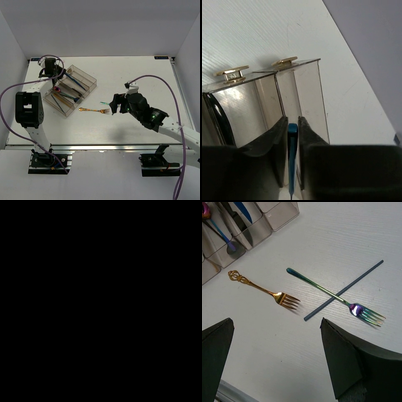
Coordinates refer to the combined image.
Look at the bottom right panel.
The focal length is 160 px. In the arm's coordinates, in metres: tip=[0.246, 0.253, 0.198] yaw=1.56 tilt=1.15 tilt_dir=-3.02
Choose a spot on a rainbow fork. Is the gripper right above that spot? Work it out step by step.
Rainbow fork: pixel (333, 296)
Where the gripper would land: (307, 334)
Error right in the image: about 0.054 m
Error up in the image: about 0.074 m
Image right, in the arm's axes = (cos(yaw), sin(yaw)) = (cos(1.56), sin(1.56)) = (0.011, 1.000)
Image up, in the arm's axes = (-sin(yaw), cos(yaw)) = (-1.000, 0.011)
Move = error right * image right + error up * image up = 0.054 * (0.011, 1.000) + 0.074 * (-1.000, 0.011) = (-0.073, 0.055) m
New position = tip + move = (0.246, 0.253) + (-0.073, 0.055) = (0.173, 0.308) m
Length of the move = sqrt((-0.073)^2 + 0.055^2) = 0.091 m
Lined up (within 0.02 m)? 0.091 >= 0.02, so no
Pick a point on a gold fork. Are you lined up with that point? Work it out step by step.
Gold fork: pixel (262, 288)
Where the gripper would land: (307, 334)
Error right in the image: about -0.095 m
Error up in the image: about 0.102 m
Image right, in the arm's axes = (cos(yaw), sin(yaw)) = (cos(1.56), sin(1.56)) = (0.011, 1.000)
Image up, in the arm's axes = (-sin(yaw), cos(yaw)) = (-1.000, 0.011)
Move = error right * image right + error up * image up = -0.095 * (0.011, 1.000) + 0.102 * (-1.000, 0.011) = (-0.103, -0.094) m
New position = tip + move = (0.246, 0.253) + (-0.103, -0.094) = (0.143, 0.159) m
Length of the move = sqrt((-0.103)^2 + (-0.094)^2) = 0.139 m
Lined up (within 0.02 m)? 0.139 >= 0.02, so no
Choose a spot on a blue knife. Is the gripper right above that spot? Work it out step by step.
Blue knife: pixel (243, 211)
Where the gripper would land: (307, 334)
Error right in the image: about -0.156 m
Error up in the image: about 0.318 m
Image right, in the arm's axes = (cos(yaw), sin(yaw)) = (cos(1.56), sin(1.56)) = (0.011, 1.000)
Image up, in the arm's axes = (-sin(yaw), cos(yaw)) = (-1.000, 0.011)
Move = error right * image right + error up * image up = -0.156 * (0.011, 1.000) + 0.318 * (-1.000, 0.011) = (-0.320, -0.153) m
New position = tip + move = (0.246, 0.253) + (-0.320, -0.153) = (-0.074, 0.100) m
Length of the move = sqrt((-0.320)^2 + (-0.153)^2) = 0.355 m
Lined up (within 0.02 m)? 0.355 >= 0.02, so no
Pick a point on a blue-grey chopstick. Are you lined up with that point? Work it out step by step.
Blue-grey chopstick: pixel (344, 290)
Where the gripper would land: (307, 334)
Error right in the image: about 0.074 m
Error up in the image: about 0.084 m
Image right, in the arm's axes = (cos(yaw), sin(yaw)) = (cos(1.56), sin(1.56)) = (0.011, 1.000)
Image up, in the arm's axes = (-sin(yaw), cos(yaw)) = (-1.000, 0.011)
Move = error right * image right + error up * image up = 0.074 * (0.011, 1.000) + 0.084 * (-1.000, 0.011) = (-0.083, 0.075) m
New position = tip + move = (0.246, 0.253) + (-0.083, 0.075) = (0.163, 0.328) m
Length of the move = sqrt((-0.083)^2 + 0.075^2) = 0.112 m
Lined up (within 0.02 m)? 0.112 >= 0.02, so no
